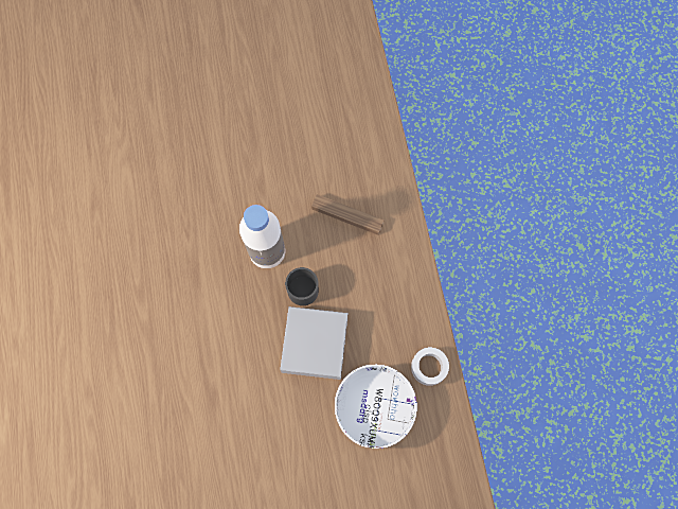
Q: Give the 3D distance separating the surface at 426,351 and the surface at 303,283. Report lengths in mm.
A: 193
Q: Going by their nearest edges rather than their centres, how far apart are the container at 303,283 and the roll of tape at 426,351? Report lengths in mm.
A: 156
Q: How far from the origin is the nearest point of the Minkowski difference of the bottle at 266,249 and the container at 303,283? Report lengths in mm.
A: 30
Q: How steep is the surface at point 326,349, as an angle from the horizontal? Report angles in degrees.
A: 0
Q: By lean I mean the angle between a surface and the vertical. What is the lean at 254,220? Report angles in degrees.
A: 90
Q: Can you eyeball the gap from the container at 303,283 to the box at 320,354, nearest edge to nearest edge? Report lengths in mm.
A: 9
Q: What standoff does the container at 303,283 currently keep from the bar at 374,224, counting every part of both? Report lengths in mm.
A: 94
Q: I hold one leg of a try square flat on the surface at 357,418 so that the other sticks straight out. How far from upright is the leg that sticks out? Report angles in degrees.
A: 0
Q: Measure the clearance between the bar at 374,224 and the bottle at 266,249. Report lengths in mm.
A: 63
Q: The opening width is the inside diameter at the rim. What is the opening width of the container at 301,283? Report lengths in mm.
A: 39
